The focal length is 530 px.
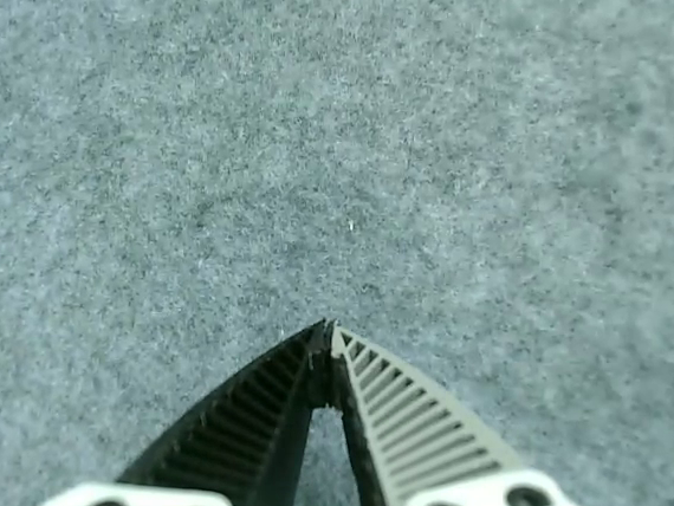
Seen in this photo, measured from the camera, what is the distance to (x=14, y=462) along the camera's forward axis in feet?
0.54

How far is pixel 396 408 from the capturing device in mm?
96

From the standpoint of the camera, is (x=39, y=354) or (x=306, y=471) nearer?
(x=306, y=471)

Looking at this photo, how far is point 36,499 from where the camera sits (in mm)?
158

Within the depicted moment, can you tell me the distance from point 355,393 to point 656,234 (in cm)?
8.5

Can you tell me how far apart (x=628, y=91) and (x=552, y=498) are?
0.11 metres

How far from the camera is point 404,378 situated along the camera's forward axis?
0.342ft

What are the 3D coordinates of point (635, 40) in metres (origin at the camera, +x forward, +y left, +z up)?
(0.140, -0.079, 0.056)

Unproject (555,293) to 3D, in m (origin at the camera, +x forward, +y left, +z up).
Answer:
(0.131, -0.054, -0.010)

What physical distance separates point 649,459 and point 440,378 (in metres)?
0.05

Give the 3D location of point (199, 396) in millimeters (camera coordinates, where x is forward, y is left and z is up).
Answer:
(151, 39, -40)

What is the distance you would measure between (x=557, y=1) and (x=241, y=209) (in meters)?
0.11

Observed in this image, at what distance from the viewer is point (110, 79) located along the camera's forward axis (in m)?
0.18

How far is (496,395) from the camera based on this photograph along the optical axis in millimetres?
130

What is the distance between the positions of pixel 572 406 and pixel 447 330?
34 millimetres

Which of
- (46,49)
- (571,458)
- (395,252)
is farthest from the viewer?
(46,49)

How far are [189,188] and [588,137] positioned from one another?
0.12m

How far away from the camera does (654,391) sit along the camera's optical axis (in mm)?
122

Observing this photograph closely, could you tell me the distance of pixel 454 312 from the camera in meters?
0.14

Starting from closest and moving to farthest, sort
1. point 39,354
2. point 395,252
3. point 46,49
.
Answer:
point 395,252 → point 39,354 → point 46,49

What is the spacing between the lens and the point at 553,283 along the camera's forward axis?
0.433 feet

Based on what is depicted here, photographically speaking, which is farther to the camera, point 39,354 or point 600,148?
point 39,354

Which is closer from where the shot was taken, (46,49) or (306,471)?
(306,471)
